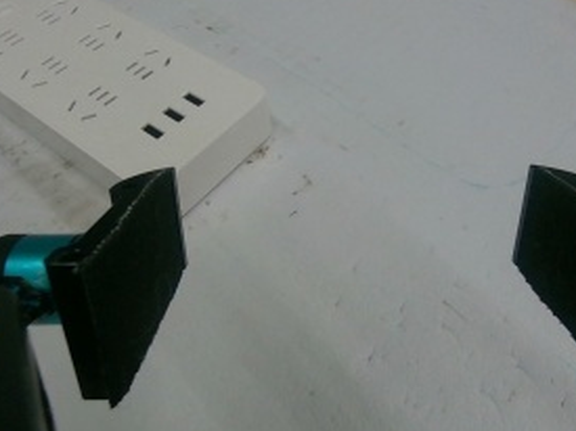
**Estimate depth: pixel column 269, row 419. [mm] Number only.**
174

**How far is the power strip at column 91, row 72 from where the picture was taken, in mm? Number only.**
252

**Who's closer to the camera, pixel column 497, row 254 or pixel column 547, row 153?**
pixel column 497, row 254

